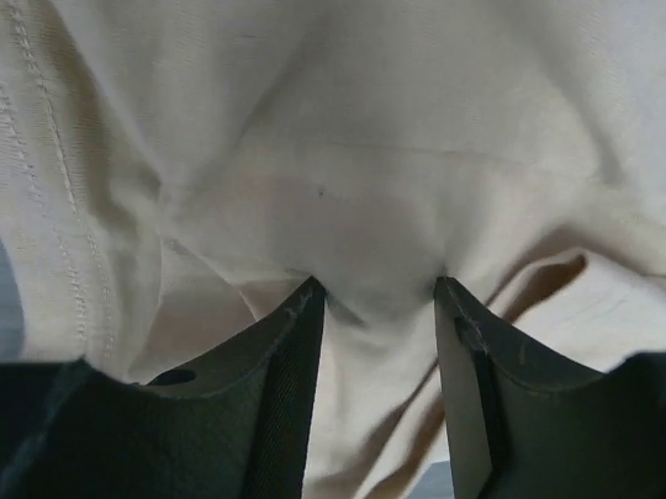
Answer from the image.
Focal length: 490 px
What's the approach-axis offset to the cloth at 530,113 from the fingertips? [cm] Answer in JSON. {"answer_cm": 2.4}
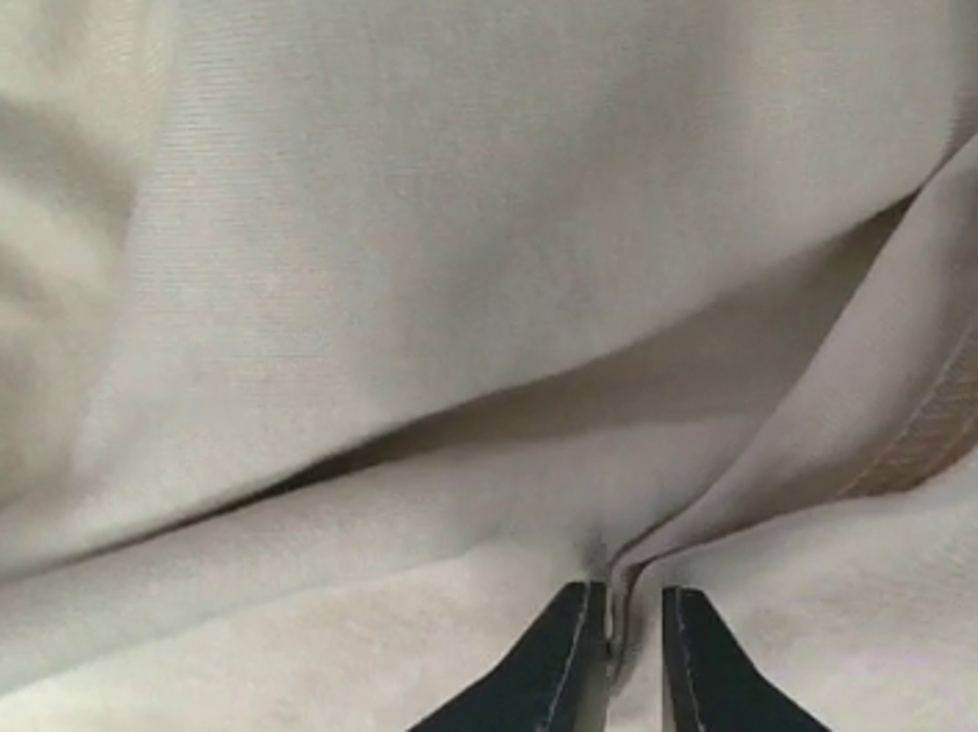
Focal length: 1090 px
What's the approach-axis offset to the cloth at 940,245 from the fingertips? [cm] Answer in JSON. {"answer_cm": 1.8}
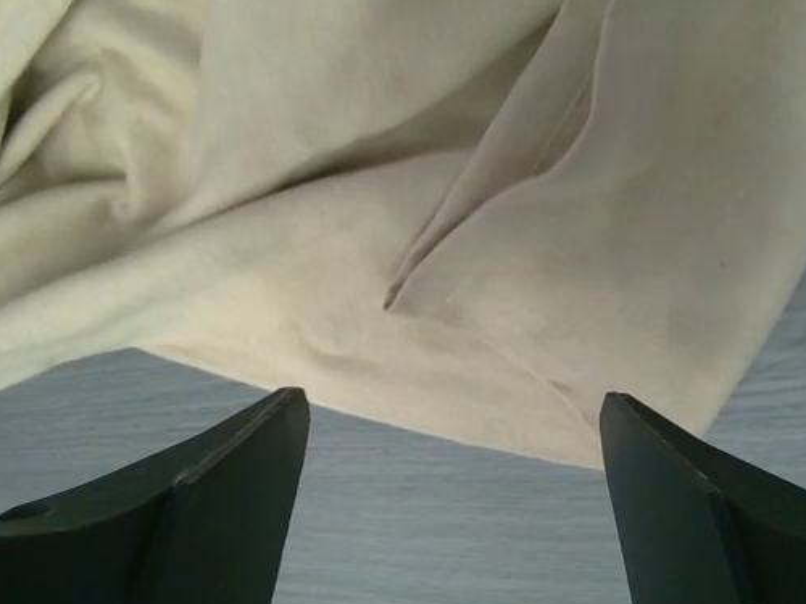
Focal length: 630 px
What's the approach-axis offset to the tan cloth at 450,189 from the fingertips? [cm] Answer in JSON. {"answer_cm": 6.0}
